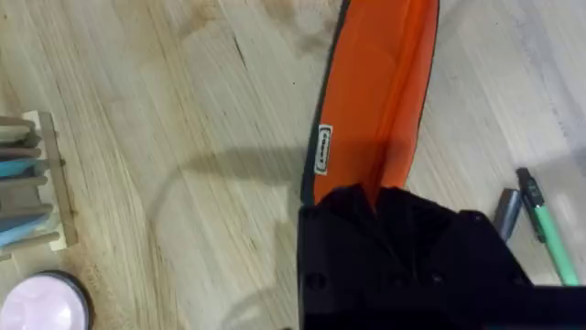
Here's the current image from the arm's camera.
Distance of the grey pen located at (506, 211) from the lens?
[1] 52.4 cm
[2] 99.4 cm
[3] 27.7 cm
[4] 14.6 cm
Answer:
3
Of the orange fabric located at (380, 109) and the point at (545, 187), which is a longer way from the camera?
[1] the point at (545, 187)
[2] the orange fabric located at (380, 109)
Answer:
1
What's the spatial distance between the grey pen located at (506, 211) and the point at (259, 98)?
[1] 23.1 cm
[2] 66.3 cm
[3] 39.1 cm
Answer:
1
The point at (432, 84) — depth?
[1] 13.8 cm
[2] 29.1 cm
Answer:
2
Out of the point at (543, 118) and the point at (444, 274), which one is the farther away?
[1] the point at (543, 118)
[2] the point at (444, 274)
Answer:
1
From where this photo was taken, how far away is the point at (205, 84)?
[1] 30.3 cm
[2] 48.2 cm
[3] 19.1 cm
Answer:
1
